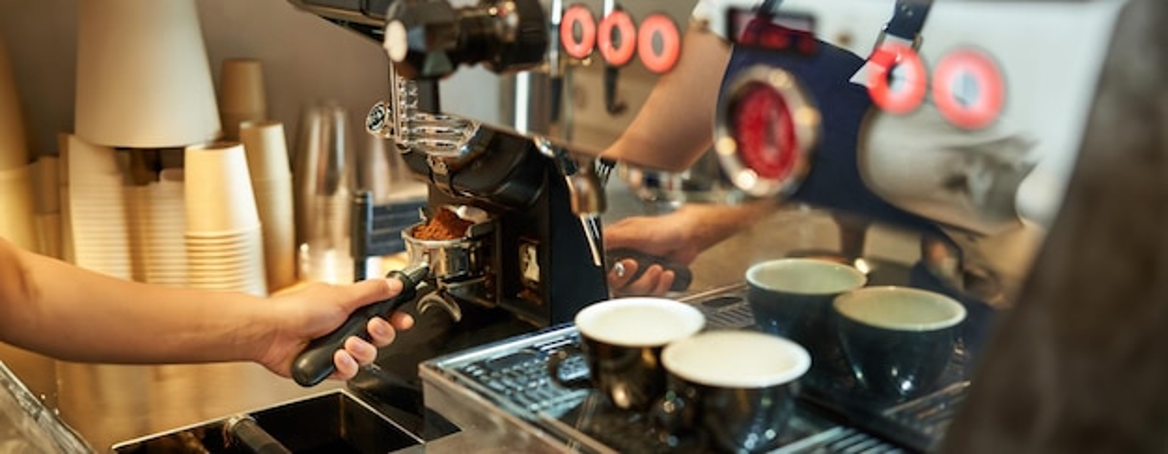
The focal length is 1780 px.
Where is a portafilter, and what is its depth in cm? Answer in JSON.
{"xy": [411, 288], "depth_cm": 139.3}
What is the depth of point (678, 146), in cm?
101.5
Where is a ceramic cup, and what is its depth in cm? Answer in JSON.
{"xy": [627, 348], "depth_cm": 109.3}
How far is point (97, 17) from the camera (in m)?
1.781
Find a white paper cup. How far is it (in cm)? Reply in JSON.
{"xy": [219, 189], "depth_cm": 178.5}
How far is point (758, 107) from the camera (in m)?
0.965
